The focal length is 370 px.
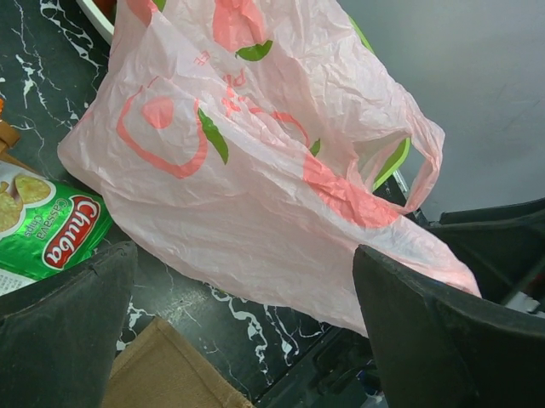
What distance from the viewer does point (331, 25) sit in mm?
347

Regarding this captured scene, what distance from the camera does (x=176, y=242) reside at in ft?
1.010

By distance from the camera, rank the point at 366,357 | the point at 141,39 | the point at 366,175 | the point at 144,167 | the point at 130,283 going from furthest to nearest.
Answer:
1. the point at 366,357
2. the point at 366,175
3. the point at 144,167
4. the point at 141,39
5. the point at 130,283

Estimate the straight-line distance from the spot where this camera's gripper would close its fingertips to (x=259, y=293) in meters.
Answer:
0.174

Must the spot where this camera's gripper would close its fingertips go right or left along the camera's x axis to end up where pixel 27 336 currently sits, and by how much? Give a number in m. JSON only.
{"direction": "left", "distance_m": 0.040}

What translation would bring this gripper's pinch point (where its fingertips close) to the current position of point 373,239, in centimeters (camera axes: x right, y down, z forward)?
(7.9, 0.5, 10.3)

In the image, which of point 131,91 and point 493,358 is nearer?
point 493,358

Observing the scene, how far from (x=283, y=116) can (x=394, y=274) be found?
0.949 feet

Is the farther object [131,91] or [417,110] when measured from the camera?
[417,110]

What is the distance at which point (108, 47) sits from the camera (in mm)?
463

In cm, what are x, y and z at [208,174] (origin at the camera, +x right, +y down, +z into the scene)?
(-4.6, -2.1, 26.2)

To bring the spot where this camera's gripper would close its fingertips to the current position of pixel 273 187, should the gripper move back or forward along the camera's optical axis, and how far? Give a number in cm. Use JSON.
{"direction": "forward", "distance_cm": 10.3}

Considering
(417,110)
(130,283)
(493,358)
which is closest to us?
(493,358)

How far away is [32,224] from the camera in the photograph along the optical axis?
0.990 feet

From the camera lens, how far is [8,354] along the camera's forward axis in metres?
0.068

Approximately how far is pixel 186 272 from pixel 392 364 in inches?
9.35

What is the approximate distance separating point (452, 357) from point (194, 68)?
0.233 meters

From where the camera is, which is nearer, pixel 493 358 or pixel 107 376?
pixel 493 358

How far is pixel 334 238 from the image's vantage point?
0.856 ft

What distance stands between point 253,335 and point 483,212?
32.5cm

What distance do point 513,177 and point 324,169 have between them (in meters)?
0.481

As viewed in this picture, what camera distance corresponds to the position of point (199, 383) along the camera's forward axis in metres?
0.277

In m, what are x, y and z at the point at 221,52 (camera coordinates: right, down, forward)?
(-0.047, -0.139, 0.335)

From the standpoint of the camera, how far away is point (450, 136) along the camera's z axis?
2.069 ft

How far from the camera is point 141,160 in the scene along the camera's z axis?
275mm

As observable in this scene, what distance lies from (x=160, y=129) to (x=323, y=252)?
0.484ft

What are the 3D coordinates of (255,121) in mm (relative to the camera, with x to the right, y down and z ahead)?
(-12, -57, 254)
